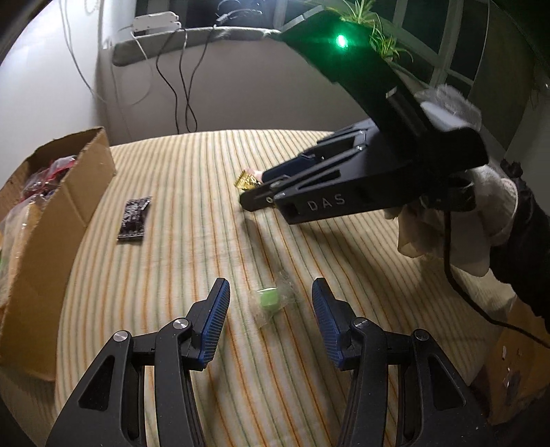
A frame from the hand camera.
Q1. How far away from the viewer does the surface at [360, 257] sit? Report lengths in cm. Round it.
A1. 18 centimeters

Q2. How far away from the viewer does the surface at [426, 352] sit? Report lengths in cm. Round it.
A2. 5 centimeters

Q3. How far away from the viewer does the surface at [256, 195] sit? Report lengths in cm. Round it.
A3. 17 centimeters

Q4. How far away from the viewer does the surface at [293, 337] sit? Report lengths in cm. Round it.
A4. 12 centimeters

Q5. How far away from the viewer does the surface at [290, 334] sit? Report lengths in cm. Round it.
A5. 13 centimeters

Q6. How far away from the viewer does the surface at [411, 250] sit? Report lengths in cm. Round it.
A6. 14 centimeters

